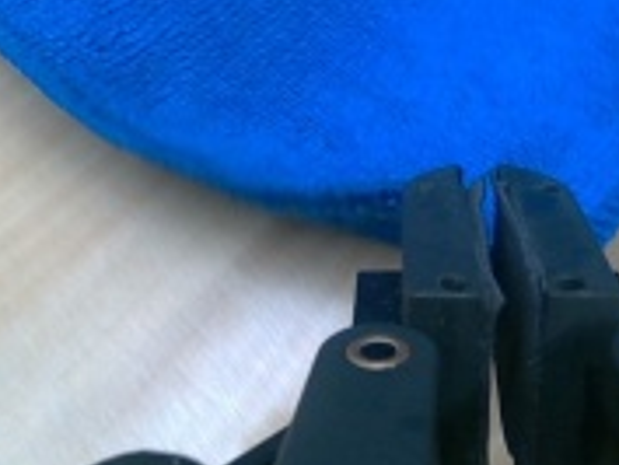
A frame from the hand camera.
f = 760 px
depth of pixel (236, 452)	12.6cm
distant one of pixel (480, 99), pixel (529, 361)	pixel (480, 99)
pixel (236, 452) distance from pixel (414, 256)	5.8cm
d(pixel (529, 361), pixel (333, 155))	6.1cm
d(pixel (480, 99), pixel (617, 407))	8.0cm
